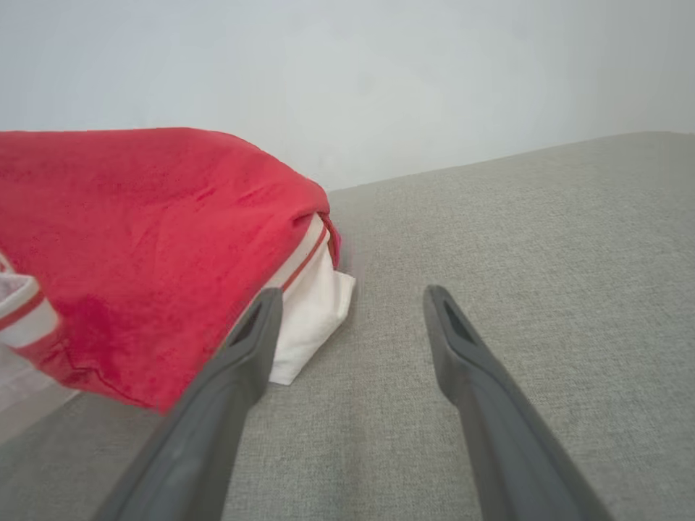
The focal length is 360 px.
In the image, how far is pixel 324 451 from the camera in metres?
0.161

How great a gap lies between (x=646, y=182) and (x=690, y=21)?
1.235ft

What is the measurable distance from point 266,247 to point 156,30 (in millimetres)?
531

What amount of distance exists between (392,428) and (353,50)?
52.7 centimetres

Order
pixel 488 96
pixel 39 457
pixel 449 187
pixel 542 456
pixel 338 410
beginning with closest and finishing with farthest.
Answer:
pixel 542 456 → pixel 338 410 → pixel 39 457 → pixel 449 187 → pixel 488 96

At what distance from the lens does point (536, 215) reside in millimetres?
272

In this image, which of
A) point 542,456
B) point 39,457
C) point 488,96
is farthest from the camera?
point 488,96

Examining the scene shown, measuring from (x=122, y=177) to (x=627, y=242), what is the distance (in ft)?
1.012

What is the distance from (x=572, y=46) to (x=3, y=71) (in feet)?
2.880

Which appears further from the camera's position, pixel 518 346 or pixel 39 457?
pixel 39 457

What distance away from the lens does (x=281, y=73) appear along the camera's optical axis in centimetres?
55.1

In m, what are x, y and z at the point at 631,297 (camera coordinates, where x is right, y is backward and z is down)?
(0.159, -0.185, 0.020)

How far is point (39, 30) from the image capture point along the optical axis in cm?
55.7

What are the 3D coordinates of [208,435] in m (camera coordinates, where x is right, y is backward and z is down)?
(-0.026, -0.064, 0.033)

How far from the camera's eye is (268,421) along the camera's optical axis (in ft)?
0.595

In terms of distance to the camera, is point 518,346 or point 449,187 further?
point 449,187

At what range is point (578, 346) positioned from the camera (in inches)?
6.64

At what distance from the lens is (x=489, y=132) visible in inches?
21.82

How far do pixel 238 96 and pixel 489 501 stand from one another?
2.053 ft

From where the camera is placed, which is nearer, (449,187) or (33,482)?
(33,482)

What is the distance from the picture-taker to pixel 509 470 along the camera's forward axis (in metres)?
0.056

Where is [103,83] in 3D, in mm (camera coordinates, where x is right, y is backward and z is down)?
(-385, -587, -280)

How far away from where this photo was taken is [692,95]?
491 mm
